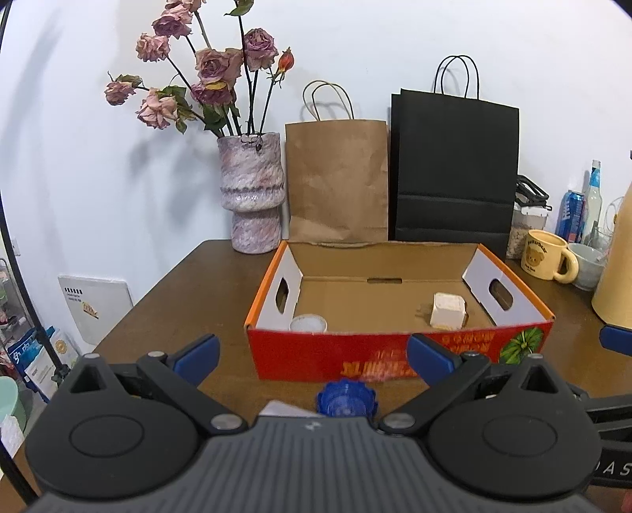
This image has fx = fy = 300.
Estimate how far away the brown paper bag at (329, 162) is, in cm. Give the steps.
True span ~ 20.7 cm
Edges: (286, 163), (387, 162)
Span in the image = sqrt((387 - 286)**2 + (163 - 162)**2) = 101 px
Depth = focal length * true span / span in the image = 300 * 20.7 / 101 = 61.5 cm
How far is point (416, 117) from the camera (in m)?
0.466
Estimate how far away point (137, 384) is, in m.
0.081
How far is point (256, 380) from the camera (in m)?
0.293
